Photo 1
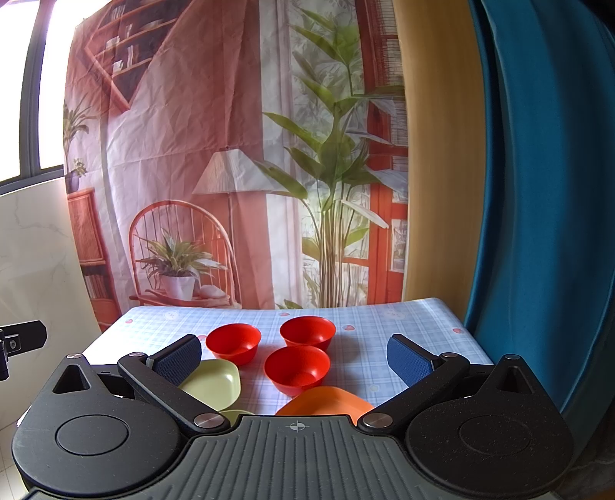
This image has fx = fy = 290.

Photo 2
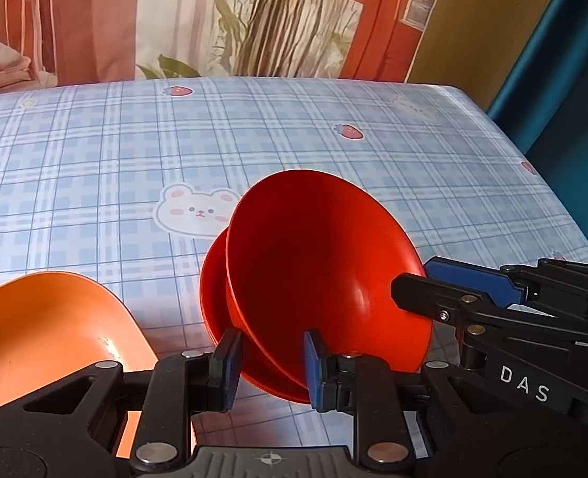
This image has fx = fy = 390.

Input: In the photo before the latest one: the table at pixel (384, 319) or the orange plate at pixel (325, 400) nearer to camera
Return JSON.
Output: {"estimate": "orange plate"}
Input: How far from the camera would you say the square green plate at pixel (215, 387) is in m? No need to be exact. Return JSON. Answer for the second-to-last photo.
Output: {"estimate_m": 0.50}
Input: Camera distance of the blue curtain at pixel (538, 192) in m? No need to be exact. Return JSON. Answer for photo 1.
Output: {"estimate_m": 0.32}
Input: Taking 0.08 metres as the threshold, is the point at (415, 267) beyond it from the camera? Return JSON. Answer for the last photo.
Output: {"estimate": true}
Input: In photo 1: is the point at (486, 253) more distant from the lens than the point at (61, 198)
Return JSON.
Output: {"estimate": false}
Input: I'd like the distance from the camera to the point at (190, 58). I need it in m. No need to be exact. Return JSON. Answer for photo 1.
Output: {"estimate_m": 0.66}
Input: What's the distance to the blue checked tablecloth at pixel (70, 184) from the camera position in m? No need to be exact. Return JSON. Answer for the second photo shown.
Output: {"estimate_m": 0.27}
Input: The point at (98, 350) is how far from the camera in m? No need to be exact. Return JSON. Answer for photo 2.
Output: {"estimate_m": 0.19}
